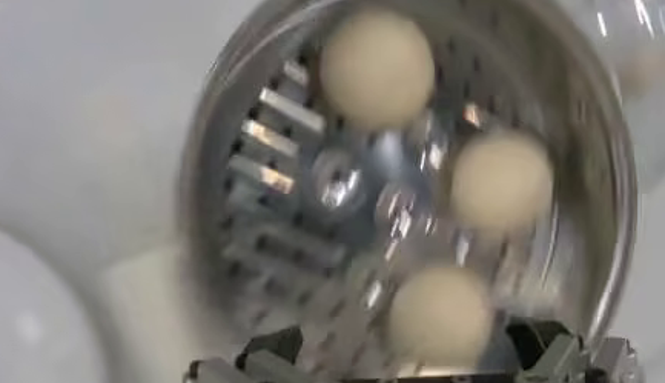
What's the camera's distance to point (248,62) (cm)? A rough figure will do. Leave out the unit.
30
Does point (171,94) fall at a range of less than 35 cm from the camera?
no
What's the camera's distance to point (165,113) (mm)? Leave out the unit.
449
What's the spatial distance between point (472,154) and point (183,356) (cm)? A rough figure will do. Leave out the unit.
22
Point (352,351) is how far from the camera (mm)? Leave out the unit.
344
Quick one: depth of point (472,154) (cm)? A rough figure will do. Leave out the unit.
35
